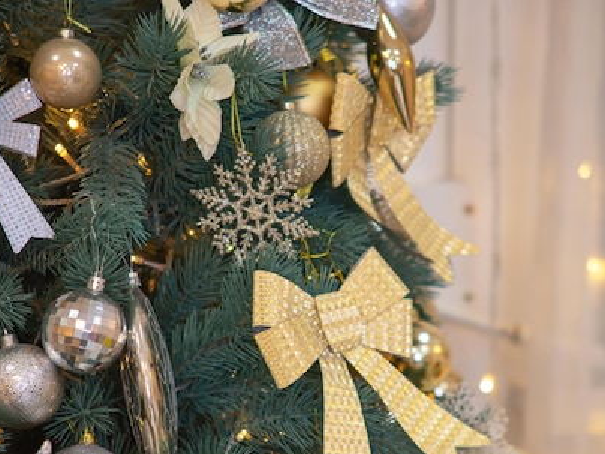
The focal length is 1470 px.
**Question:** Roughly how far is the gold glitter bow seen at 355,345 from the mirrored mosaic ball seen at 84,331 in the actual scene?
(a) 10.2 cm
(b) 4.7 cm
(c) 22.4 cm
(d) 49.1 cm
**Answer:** (c) 22.4 cm

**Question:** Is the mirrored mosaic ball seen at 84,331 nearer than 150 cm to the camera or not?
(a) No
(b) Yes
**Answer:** (b) Yes

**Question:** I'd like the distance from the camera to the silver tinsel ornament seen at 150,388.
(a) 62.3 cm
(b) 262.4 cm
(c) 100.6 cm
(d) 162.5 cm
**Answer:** (c) 100.6 cm

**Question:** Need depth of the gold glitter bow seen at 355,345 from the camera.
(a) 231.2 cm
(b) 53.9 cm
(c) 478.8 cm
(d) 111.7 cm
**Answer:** (d) 111.7 cm

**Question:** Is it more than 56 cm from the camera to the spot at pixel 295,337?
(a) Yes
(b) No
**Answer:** (a) Yes

